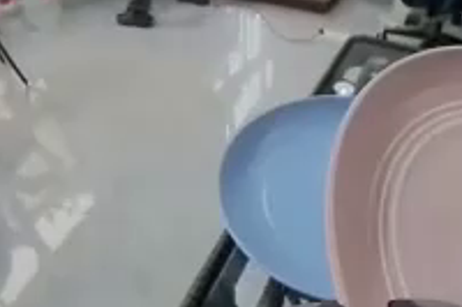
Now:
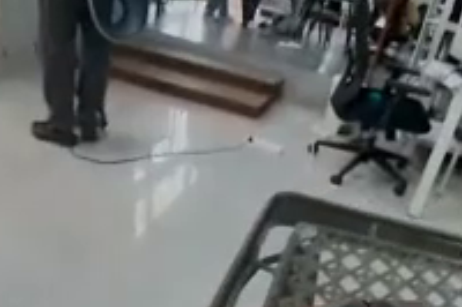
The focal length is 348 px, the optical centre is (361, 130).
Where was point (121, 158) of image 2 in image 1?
[203, 61]
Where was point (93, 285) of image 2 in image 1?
[193, 160]
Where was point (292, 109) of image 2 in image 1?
[359, 2]
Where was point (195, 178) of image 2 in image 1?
[273, 74]
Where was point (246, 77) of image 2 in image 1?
out of view
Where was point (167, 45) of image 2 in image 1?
out of view
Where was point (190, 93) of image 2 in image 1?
out of view
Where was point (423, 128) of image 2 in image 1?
out of view
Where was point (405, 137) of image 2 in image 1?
out of view
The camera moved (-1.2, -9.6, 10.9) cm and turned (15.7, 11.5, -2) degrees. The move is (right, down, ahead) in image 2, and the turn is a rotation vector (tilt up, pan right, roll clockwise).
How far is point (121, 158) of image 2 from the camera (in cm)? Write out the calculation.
In image 1: (203, 61)
Lens distortion: too large to triangulate
Depth ~ 153.8 cm
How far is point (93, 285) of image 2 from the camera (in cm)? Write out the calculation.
In image 1: (193, 160)
Lens distortion: too large to triangulate
Depth ~ 90.4 cm
